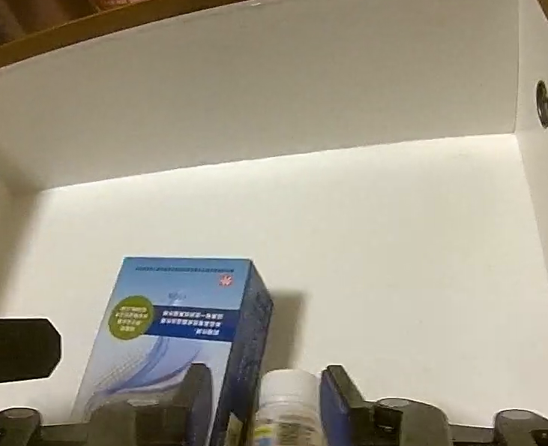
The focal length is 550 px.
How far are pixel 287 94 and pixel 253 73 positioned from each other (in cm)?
2.2

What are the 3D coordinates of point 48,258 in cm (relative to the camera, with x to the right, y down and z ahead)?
(-13.9, 2.1, 32.9)

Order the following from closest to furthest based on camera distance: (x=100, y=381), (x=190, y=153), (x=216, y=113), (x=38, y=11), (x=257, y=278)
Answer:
1. (x=100, y=381)
2. (x=257, y=278)
3. (x=216, y=113)
4. (x=190, y=153)
5. (x=38, y=11)

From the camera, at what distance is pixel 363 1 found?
9.29 inches

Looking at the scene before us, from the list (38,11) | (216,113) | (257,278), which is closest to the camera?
(257,278)

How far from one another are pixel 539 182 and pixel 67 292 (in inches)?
10.23

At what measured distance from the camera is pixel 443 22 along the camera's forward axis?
239 millimetres

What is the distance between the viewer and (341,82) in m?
0.276

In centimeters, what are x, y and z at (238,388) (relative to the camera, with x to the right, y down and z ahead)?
(-1.4, 6.6, 21.7)

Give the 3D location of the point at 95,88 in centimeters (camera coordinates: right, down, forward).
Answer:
(-9.7, -7.4, 29.0)

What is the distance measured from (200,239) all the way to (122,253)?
0.049m

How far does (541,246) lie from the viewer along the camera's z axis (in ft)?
0.811

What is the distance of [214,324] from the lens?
0.223 m

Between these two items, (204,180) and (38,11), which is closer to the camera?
(204,180)

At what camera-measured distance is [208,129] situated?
31.1cm

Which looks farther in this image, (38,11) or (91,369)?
(38,11)

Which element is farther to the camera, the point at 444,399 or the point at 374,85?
the point at 374,85

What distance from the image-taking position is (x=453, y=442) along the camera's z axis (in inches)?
3.17

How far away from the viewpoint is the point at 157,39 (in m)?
0.262

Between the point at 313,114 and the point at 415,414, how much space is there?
0.223 metres

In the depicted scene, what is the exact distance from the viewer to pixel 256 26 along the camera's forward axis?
0.829ft

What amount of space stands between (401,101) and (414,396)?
0.483 ft

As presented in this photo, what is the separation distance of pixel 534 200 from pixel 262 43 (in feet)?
0.502
